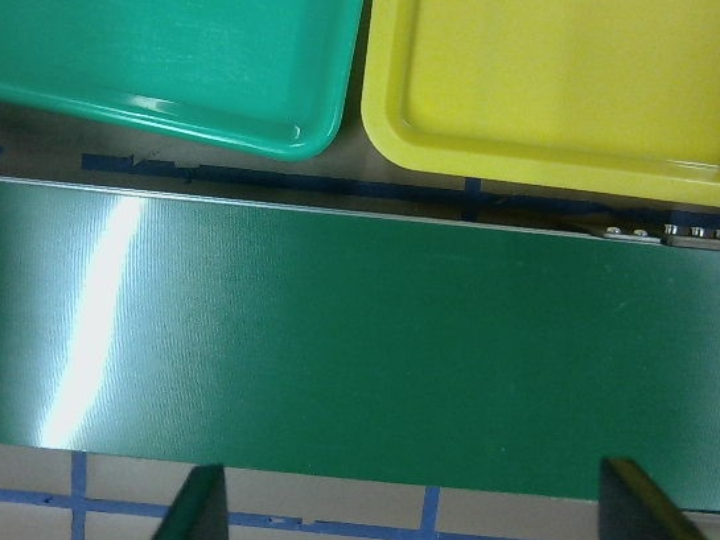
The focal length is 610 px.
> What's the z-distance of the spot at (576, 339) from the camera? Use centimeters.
33.3 centimeters
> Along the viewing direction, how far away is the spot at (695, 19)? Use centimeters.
36.2 centimeters
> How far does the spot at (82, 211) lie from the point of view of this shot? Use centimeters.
32.5 centimeters
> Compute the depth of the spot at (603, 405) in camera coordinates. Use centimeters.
33.9 centimeters
